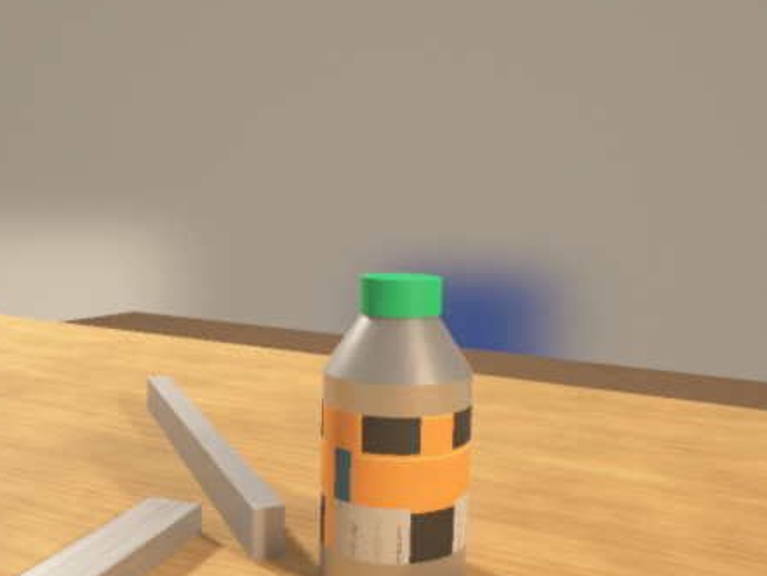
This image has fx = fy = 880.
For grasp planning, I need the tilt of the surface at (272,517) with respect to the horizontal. Approximately 89°
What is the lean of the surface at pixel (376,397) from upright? Approximately 0°
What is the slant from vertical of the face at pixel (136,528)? Approximately 90°
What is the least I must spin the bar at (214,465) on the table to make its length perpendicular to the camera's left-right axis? Approximately 24°
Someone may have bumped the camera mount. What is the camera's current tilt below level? Approximately 6°
